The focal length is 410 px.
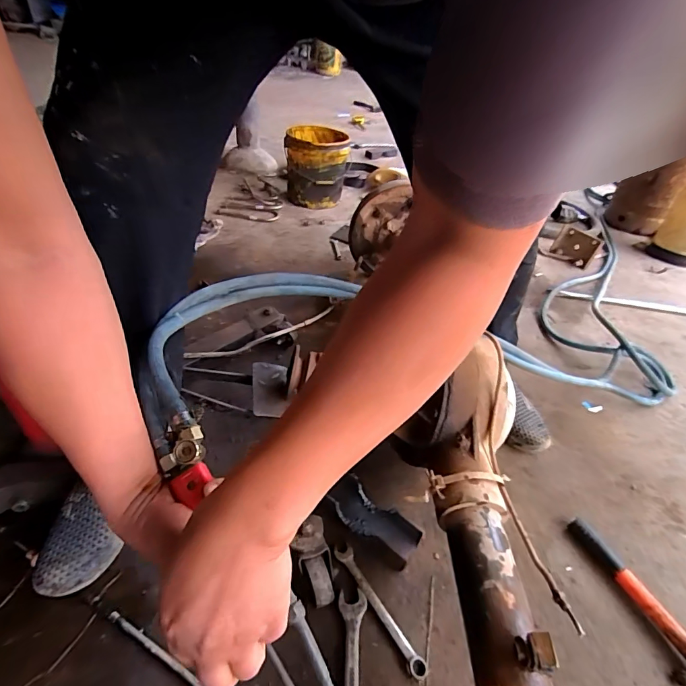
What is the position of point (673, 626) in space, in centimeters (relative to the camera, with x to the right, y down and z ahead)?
(47.9, 41.0, 60.0)

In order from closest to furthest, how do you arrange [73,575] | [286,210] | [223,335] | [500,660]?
1. [500,660]
2. [73,575]
3. [223,335]
4. [286,210]

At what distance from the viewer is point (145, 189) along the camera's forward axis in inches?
17.43

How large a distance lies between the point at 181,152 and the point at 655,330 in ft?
4.556

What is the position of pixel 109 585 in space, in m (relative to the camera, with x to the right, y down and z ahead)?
(-0.334, 0.347, 0.592)

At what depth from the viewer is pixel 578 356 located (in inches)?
43.50

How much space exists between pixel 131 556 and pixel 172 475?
0.348 m

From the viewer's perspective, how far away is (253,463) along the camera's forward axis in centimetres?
28.0

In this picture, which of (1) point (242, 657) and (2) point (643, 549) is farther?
(2) point (643, 549)

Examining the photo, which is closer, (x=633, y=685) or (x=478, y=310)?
(x=478, y=310)

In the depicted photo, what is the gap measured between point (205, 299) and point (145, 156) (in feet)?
0.751

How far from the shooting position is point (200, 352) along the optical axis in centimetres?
87.5

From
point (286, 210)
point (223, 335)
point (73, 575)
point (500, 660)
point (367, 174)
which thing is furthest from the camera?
point (367, 174)

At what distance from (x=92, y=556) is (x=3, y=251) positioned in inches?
16.69

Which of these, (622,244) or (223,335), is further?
(622,244)

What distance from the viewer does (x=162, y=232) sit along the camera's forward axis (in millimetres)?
496

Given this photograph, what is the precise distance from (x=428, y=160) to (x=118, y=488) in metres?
0.358

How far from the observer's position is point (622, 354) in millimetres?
1012

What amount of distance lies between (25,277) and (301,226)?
127.5 centimetres

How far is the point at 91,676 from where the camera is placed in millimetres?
517

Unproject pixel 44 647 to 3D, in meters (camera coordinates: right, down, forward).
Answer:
(-0.384, 0.393, 0.533)

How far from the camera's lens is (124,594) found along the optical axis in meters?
0.586

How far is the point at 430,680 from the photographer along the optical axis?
0.556 meters
